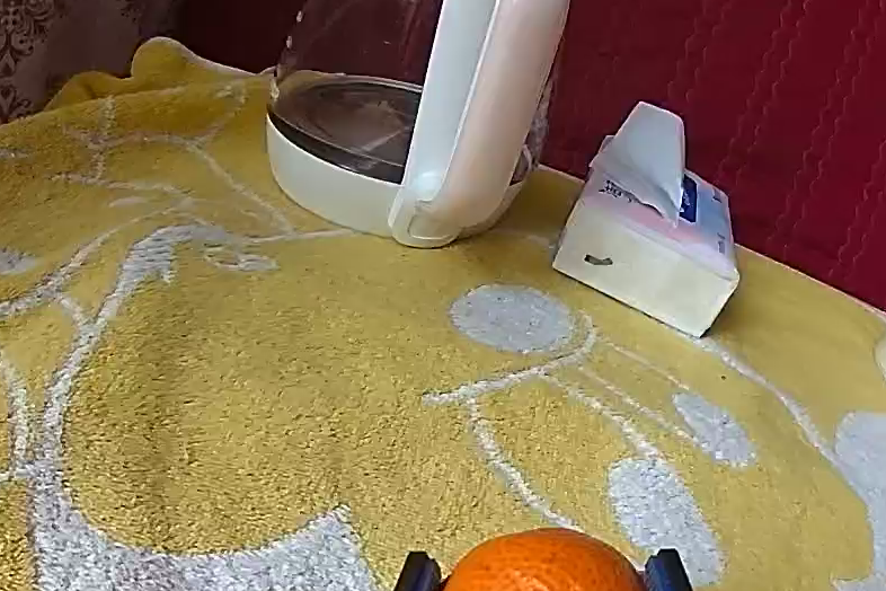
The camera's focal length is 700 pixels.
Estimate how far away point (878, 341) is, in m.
0.473
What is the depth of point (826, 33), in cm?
77.2
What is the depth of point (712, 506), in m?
0.257
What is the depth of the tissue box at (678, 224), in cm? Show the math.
Physical span ~ 8.6 cm
Edges: (588, 179), (734, 252)
Apparent span = sqrt((734 - 588)**2 + (252 - 179)**2) = 163 px
Depth = focal length * physical span / apparent span = 700 * 8.6 / 163 = 36.9 cm
